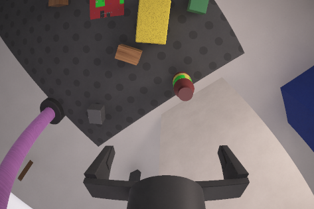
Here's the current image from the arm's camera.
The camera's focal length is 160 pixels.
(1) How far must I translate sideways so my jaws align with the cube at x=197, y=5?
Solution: right: 65 millimetres
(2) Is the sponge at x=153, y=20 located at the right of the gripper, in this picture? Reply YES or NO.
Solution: NO
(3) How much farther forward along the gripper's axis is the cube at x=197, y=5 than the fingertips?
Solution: 247 millimetres
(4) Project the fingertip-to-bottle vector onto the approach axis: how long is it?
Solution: 188 millimetres
